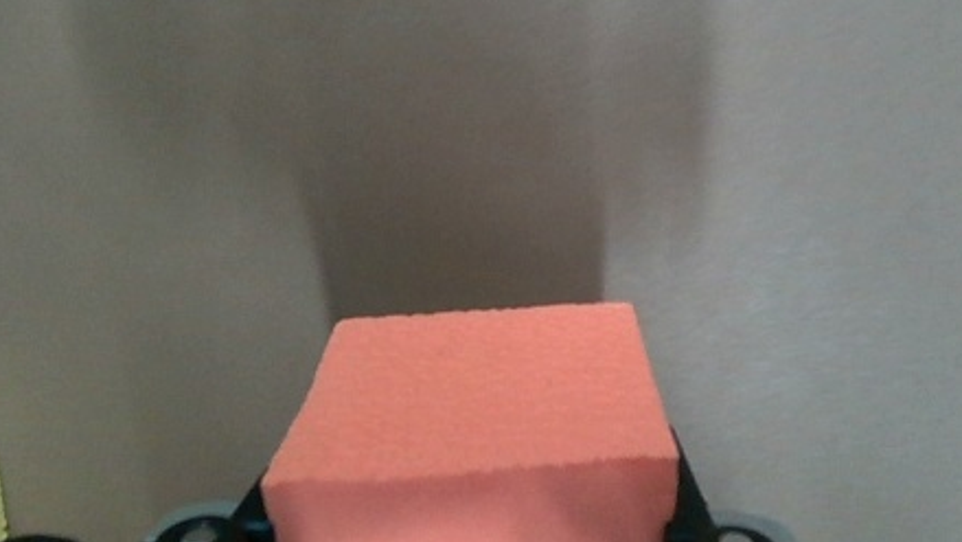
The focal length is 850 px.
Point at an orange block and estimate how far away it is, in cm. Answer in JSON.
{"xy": [470, 488], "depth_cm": 11.6}
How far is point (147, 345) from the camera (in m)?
0.22
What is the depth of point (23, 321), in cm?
21.8
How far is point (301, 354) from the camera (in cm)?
21.3
